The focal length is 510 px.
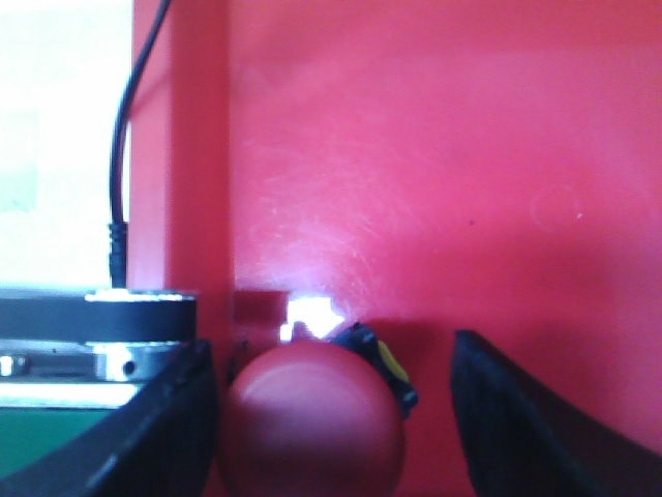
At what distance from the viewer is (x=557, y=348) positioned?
0.551ft

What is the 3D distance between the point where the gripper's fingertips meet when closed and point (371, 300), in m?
0.062

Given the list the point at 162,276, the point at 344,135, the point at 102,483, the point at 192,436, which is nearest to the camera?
the point at 102,483

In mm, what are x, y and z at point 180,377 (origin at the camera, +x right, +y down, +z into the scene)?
(-27, 26, 95)

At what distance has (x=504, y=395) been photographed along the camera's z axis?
0.087 metres

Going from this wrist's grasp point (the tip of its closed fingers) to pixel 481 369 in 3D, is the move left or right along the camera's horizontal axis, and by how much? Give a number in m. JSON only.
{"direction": "right", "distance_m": 0.026}

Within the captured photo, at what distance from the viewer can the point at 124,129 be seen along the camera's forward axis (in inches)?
6.46

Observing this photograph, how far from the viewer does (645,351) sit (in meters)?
0.165

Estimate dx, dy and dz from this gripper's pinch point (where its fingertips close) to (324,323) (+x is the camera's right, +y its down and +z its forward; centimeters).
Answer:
(-0.4, -0.2, 6.1)

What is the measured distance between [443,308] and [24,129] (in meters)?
0.175

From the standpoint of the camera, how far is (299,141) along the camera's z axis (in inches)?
7.34

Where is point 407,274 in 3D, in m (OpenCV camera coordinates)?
(0.027, 0.013, 0.176)

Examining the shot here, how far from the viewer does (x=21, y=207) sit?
199mm

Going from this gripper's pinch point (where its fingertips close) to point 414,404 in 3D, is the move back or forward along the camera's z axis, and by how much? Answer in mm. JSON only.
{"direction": "forward", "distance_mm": 18}

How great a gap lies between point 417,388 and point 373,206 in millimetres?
64

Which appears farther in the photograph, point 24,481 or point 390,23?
point 390,23

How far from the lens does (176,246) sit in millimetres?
159

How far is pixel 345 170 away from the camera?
0.601 ft

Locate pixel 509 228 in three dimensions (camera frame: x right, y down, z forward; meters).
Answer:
(0.062, -0.003, 0.174)

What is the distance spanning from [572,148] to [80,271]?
0.182m

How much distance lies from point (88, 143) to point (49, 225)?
35 mm

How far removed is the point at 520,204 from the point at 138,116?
5.12 inches

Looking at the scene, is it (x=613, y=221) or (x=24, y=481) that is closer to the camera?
(x=24, y=481)

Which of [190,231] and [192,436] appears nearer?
[192,436]

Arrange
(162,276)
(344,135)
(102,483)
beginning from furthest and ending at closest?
(344,135), (162,276), (102,483)

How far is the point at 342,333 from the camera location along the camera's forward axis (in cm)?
15.8

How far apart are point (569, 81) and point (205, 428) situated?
0.160m
